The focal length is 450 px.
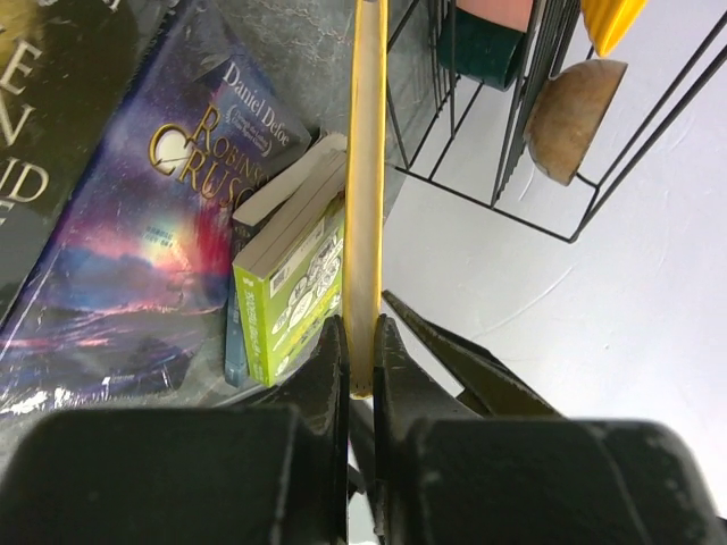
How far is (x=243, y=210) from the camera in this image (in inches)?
11.12

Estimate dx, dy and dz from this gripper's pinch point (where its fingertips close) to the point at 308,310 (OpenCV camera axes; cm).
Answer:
(-5.4, 1.4, 25.7)

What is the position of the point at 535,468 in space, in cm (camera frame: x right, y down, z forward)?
(1.2, 1.4, 3.1)

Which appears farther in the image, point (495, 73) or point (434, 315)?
point (434, 315)

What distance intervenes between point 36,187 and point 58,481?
18.0cm

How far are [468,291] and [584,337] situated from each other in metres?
0.181

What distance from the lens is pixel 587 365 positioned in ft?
2.131

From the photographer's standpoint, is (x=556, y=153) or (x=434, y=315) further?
(x=434, y=315)

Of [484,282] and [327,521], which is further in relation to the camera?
[484,282]

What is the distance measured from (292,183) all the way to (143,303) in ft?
0.414

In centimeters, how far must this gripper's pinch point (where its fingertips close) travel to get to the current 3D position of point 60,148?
13.7

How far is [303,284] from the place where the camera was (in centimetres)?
35.2

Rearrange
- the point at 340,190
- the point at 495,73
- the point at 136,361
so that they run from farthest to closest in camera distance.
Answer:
1. the point at 495,73
2. the point at 340,190
3. the point at 136,361

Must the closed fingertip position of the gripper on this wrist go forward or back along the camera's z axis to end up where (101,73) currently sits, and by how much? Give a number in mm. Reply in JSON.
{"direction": "forward", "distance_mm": 22}

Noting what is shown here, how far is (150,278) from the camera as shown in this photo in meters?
0.248

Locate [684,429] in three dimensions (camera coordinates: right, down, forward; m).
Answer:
(0.440, 0.218, 0.616)

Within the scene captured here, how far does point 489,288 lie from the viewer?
68.8 centimetres

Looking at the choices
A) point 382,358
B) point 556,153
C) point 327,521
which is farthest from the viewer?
point 556,153

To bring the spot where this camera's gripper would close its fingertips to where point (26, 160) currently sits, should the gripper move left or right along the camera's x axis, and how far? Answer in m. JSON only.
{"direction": "left", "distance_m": 0.122}

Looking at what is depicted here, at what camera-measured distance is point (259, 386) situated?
51.1 centimetres

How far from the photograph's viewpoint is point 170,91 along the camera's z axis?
0.675 ft

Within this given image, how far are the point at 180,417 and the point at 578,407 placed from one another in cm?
72.3

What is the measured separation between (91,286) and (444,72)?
0.496m

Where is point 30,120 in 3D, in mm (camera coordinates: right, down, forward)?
(-118, -53, 153)

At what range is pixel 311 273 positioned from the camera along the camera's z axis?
356 mm

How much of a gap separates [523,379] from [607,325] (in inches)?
5.71

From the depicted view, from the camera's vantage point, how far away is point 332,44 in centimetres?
34.0
